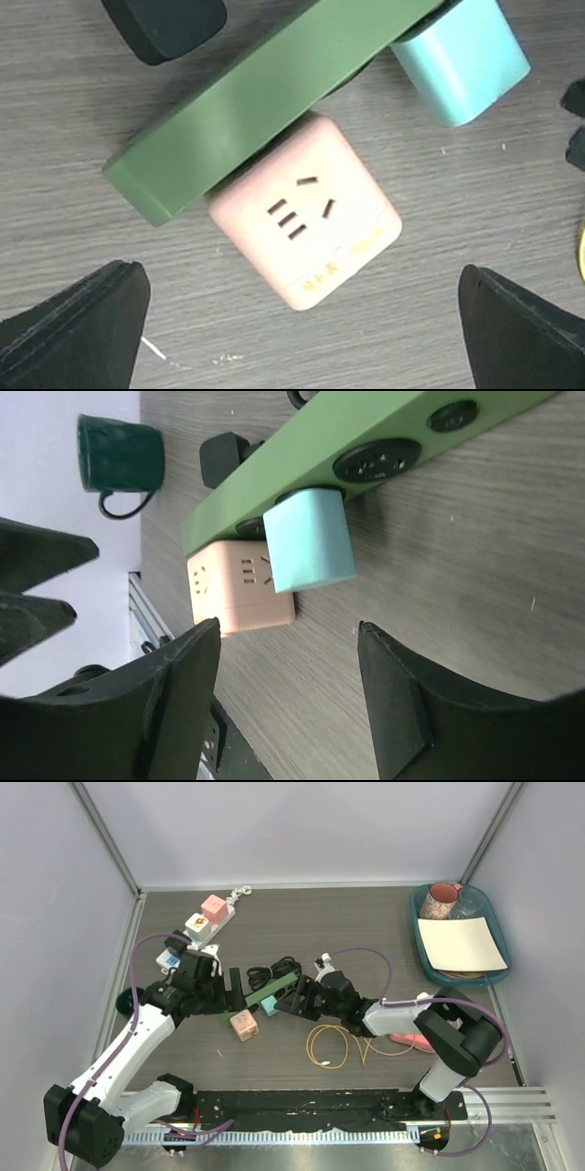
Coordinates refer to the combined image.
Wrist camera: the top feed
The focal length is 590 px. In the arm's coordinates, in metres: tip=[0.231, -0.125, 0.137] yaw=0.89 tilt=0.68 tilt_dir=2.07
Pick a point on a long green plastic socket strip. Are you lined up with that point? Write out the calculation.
Long green plastic socket strip: at (372, 18)
Going straight down, the gripper lands at: (249, 208)
Error right in the image ≈ 0.047 m
Error up in the image ≈ 0.065 m
Image right, in the arm's axes = (cos(yaw), sin(yaw)) = (cos(0.89), sin(0.89)) = (0.629, 0.777)
Image up, in the arm's axes = (-sin(yaw), cos(yaw)) = (-0.777, 0.629)
Move = error right × image right + error up × image up = 0.047 × (0.629, 0.777) + 0.065 × (-0.777, 0.629) = (-0.021, 0.077) m
Target = tip + move = (0.231, -0.125) + (-0.021, 0.077) = (0.210, -0.048) m
Length of the move = √((-0.021)² + 0.077²) = 0.080 m
Lined up (within 0.02 m)? 0.080 ≥ 0.02, so no
